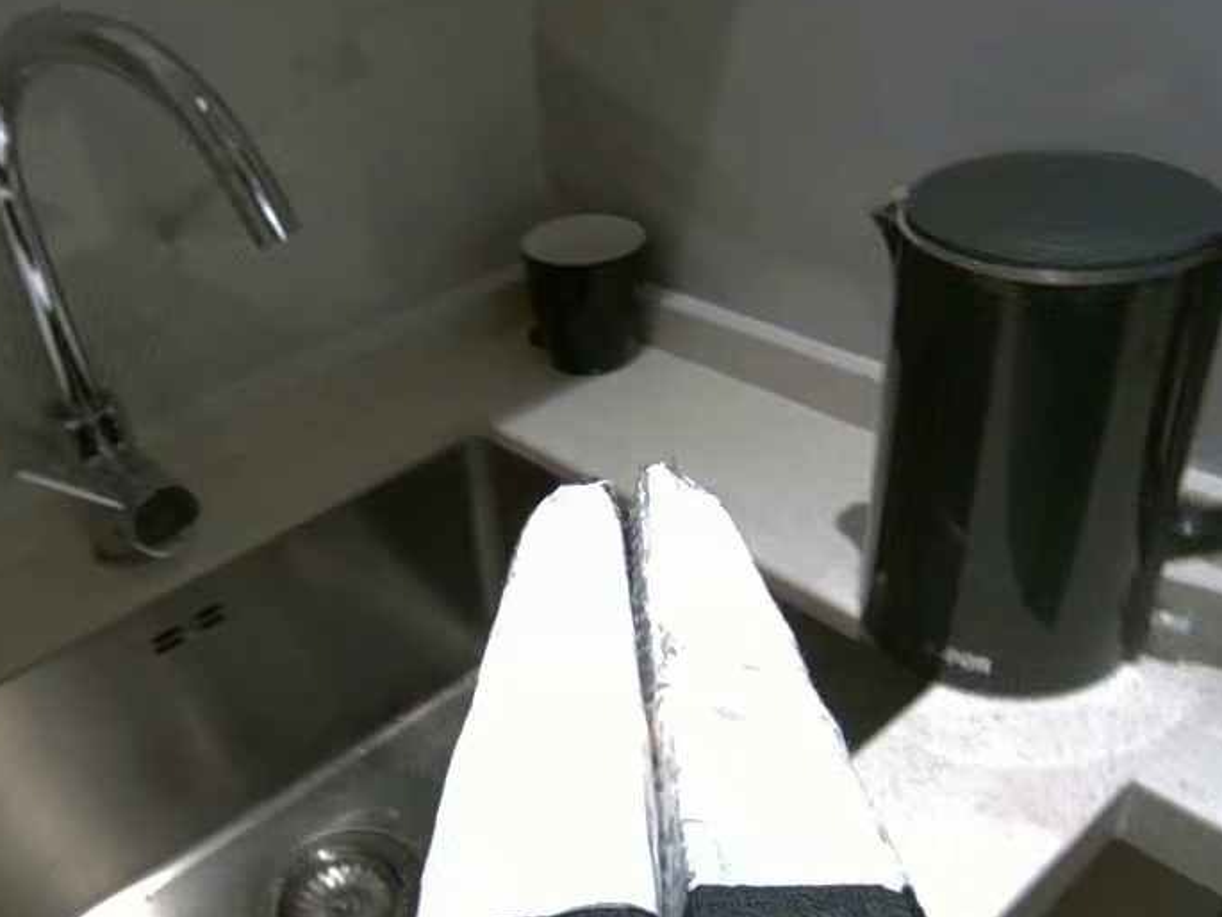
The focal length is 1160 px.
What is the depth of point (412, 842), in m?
0.822
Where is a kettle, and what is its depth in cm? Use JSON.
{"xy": [1067, 254], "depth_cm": 45.2}
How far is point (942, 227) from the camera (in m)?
0.487
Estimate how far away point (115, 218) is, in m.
0.723
